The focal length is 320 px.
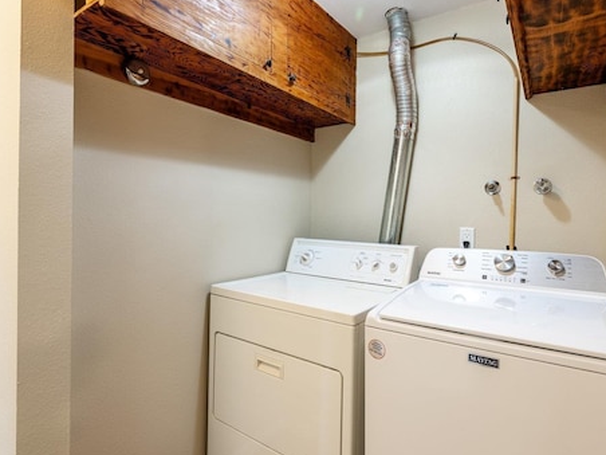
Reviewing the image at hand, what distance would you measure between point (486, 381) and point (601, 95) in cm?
143

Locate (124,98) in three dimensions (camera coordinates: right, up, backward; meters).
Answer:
(-0.71, 0.52, -1.31)

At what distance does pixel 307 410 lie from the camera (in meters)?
1.27

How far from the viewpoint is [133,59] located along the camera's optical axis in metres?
1.27

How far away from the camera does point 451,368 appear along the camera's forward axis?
95cm

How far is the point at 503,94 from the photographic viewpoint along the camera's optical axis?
1598 mm

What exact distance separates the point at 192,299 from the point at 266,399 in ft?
1.82

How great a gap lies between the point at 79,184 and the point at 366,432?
1.33 m

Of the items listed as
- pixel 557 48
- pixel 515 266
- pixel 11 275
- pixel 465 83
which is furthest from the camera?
pixel 465 83

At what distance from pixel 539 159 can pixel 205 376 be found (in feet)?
6.40

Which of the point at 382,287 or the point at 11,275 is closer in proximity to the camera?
the point at 11,275

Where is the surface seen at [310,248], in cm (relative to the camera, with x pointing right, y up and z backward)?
(5, -13, -199)

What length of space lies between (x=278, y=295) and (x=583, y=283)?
126 cm

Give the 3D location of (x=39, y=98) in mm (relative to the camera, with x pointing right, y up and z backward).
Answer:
(-675, 334, -854)

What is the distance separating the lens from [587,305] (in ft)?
3.81

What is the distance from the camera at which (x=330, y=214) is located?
2.21m

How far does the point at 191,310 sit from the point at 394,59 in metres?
1.72

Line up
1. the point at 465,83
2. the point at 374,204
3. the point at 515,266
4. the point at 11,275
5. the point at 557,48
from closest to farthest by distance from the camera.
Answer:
the point at 11,275 → the point at 557,48 → the point at 515,266 → the point at 465,83 → the point at 374,204

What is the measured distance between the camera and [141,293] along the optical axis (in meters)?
1.39

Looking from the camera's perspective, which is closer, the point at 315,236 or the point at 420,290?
the point at 420,290

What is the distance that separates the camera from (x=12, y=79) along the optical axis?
33.3 inches

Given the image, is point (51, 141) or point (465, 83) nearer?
point (51, 141)

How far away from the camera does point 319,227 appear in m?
2.26
